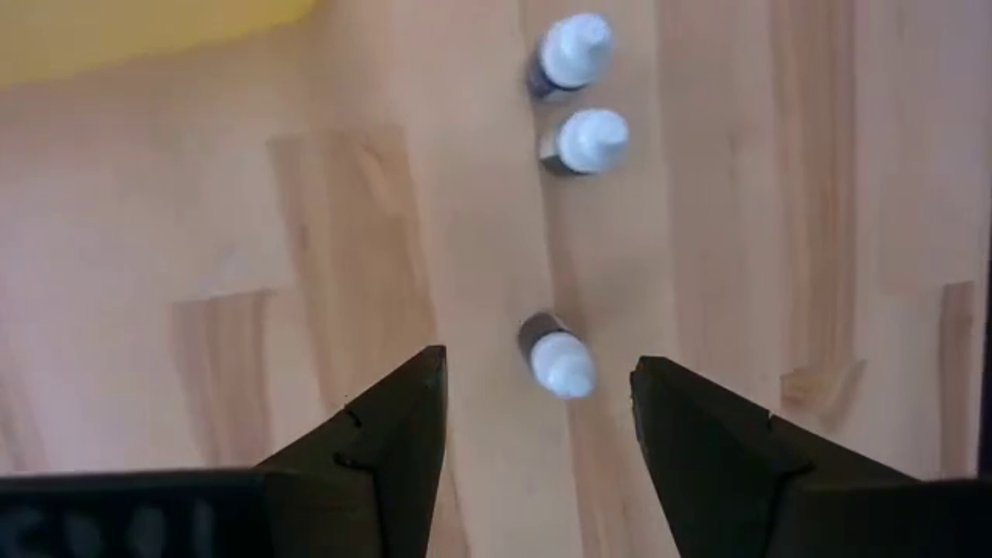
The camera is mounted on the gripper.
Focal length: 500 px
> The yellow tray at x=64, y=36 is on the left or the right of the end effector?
left
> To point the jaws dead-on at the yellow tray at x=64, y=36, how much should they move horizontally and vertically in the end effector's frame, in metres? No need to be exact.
left: 0.14 metres, up: 0.07 metres
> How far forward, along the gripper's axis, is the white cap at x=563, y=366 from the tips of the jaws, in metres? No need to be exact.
~0.04 metres
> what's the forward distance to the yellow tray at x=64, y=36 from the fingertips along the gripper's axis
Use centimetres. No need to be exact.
~7 centimetres
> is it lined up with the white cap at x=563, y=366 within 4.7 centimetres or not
yes
